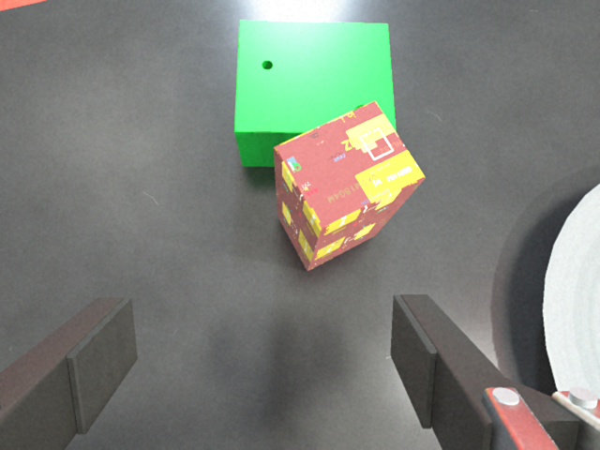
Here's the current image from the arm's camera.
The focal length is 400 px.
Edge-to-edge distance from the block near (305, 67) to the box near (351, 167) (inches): 0.5
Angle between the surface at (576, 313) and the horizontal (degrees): 25
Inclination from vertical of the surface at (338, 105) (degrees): 90
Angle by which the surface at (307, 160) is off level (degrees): 0
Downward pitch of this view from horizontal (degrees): 74
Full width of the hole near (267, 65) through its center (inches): 0.3
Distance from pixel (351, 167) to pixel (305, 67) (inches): 4.2
